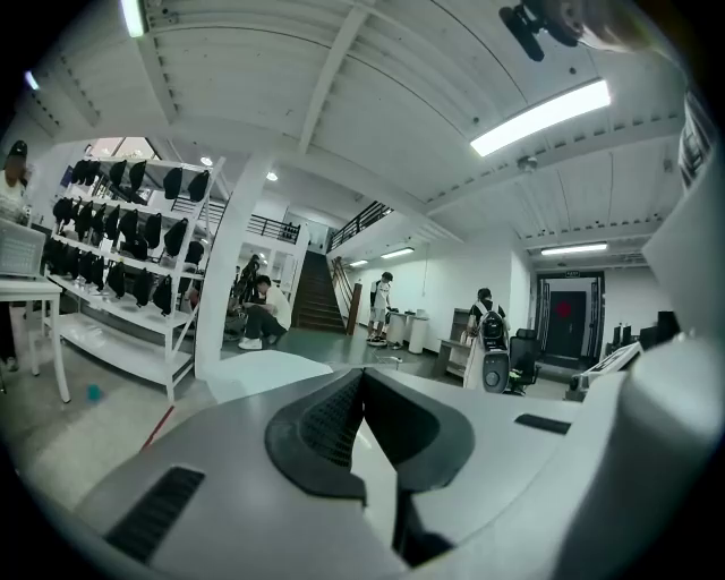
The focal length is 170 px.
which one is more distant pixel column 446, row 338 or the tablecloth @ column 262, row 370 pixel column 446, row 338
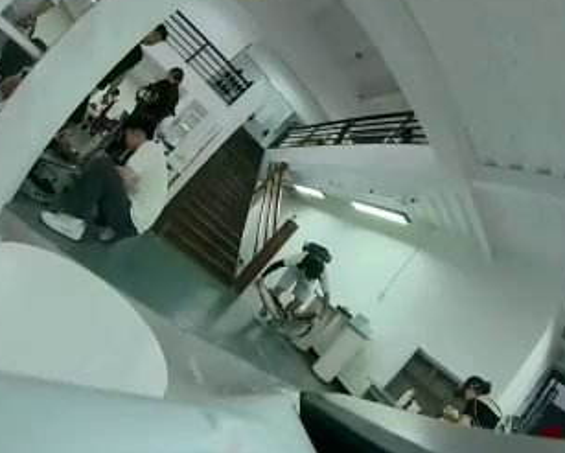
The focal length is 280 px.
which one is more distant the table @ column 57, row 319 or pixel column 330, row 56 pixel column 330, row 56
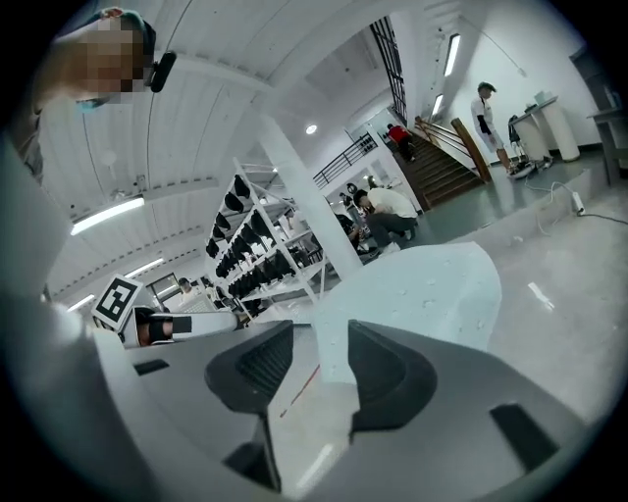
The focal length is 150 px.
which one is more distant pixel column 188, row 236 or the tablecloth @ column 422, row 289 pixel column 188, row 236
